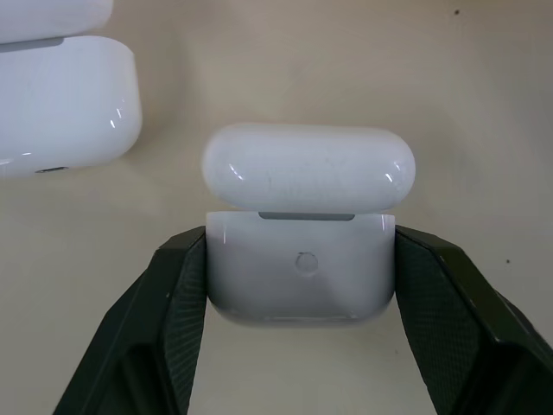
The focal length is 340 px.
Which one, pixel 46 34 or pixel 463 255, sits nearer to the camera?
pixel 463 255

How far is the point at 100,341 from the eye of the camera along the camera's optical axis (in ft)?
0.199

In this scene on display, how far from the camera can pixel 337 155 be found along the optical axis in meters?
0.075

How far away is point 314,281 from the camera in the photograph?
0.270ft

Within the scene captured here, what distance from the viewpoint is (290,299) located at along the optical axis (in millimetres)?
83

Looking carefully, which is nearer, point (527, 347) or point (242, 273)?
point (527, 347)

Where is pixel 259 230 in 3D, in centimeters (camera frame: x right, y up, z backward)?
(-0.4, -0.5, -8.4)

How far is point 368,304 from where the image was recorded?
0.083 m

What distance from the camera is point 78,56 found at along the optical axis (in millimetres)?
98

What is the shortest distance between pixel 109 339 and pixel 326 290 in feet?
0.156

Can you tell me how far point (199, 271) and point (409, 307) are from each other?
0.167 ft

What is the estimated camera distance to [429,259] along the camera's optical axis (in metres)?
0.073

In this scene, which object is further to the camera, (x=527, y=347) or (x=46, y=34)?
(x=46, y=34)

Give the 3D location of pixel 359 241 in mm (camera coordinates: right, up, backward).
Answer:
(21, -8, -84)

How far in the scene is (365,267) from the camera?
0.275ft

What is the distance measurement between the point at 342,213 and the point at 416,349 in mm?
35

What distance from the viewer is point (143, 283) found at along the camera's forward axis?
6.7 cm

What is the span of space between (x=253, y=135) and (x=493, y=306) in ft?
0.193

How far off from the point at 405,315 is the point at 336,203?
1.31 inches

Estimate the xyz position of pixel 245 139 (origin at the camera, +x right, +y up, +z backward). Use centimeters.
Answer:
(-0.7, 1.5, -7.6)
